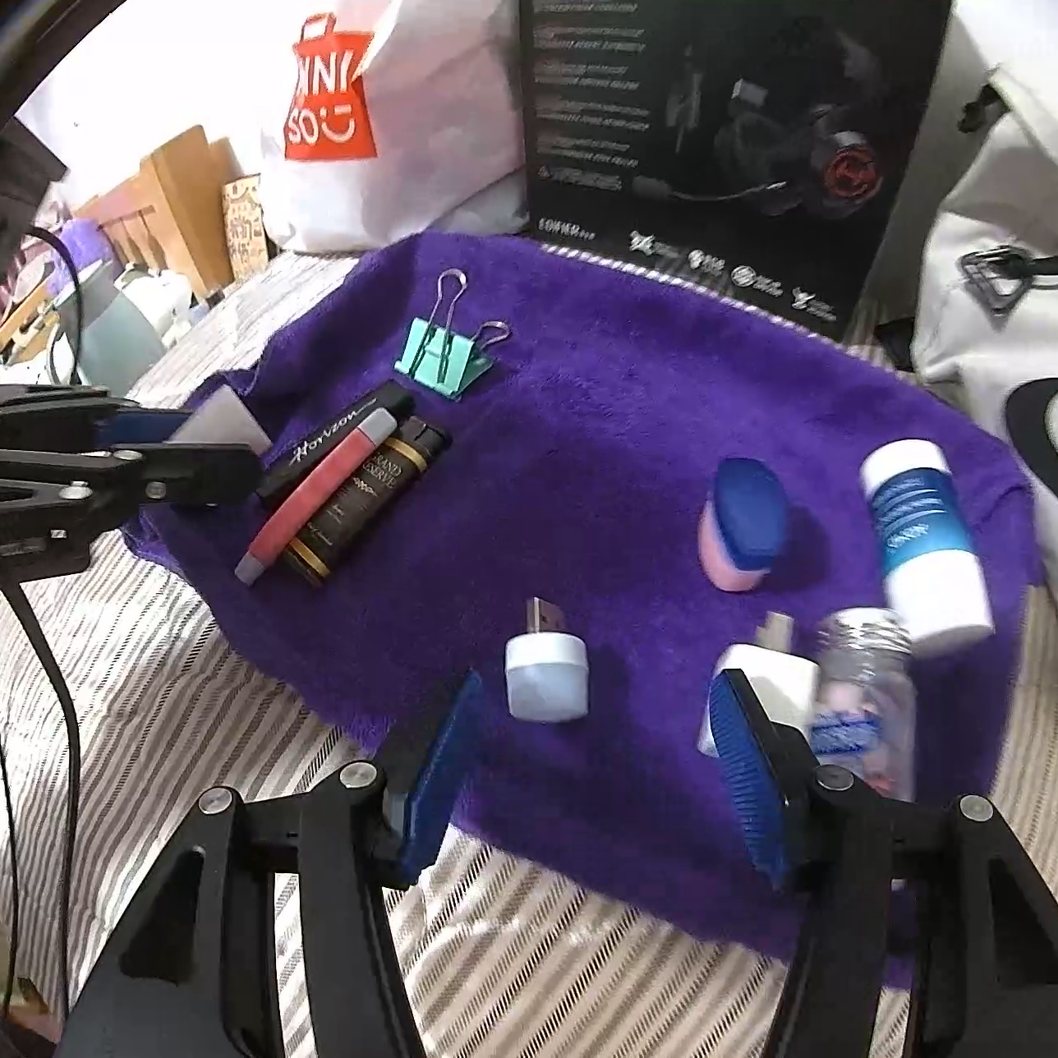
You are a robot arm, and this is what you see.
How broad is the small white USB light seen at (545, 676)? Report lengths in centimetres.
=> 2.4 centimetres
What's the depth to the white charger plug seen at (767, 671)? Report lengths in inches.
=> 5.0 inches
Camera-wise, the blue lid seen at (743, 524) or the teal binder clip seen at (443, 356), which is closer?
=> the blue lid
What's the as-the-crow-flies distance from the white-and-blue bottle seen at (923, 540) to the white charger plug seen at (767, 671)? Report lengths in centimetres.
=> 7.3 centimetres
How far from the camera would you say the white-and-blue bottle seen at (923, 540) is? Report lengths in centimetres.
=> 14.2 centimetres
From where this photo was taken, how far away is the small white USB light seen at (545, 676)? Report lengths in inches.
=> 5.2 inches
